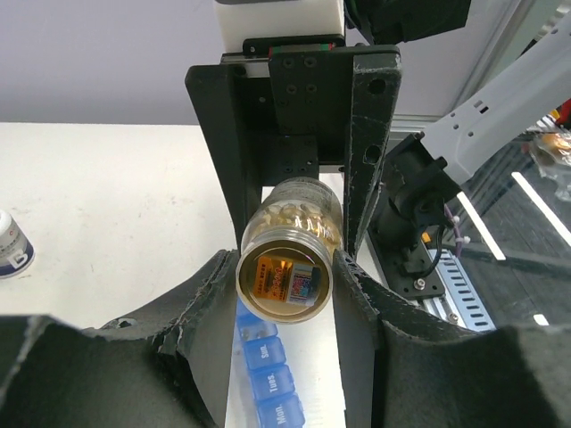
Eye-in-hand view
### How far from the camera would you say the point at (x=182, y=117) is (inches)?
The point at (x=182, y=117) sits about 25.0 inches away.

### How far from the camera would you say the point at (x=153, y=162) is (inches)?
The point at (x=153, y=162) sits about 20.8 inches away.

### How far from the camera would you say the point at (x=364, y=93) is (inches)?
The point at (x=364, y=93) sits about 6.2 inches away.

### How far from the camera would you say the point at (x=297, y=352) is (inches)?
The point at (x=297, y=352) sits about 14.6 inches away.

### How far from the camera would you say the point at (x=355, y=63) is (inches)?
The point at (x=355, y=63) sits about 6.0 inches away.

